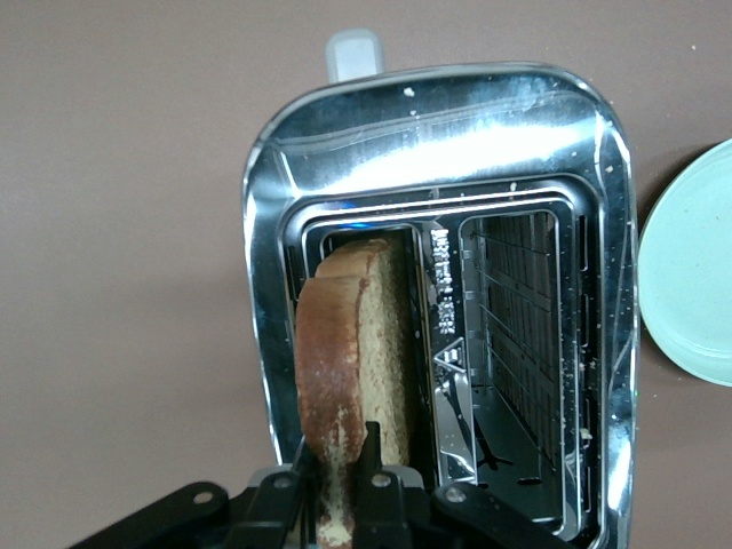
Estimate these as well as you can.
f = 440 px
The depth of the spot at pixel column 507, row 331 is 0.254 m.
Along the camera's viewing axis, the spot at pixel column 197, row 74 is 0.323 m out.
Ranking the spot at pixel column 231, row 444 and the spot at pixel column 547, row 413 by depth, the farther comes out as the spot at pixel column 231, row 444.
Of the spot at pixel column 267, row 302 and the spot at pixel column 135, row 478, the shallower in depth is the spot at pixel column 267, row 302.
Measured from the camera, the spot at pixel column 220, row 319 is 0.357 m away.
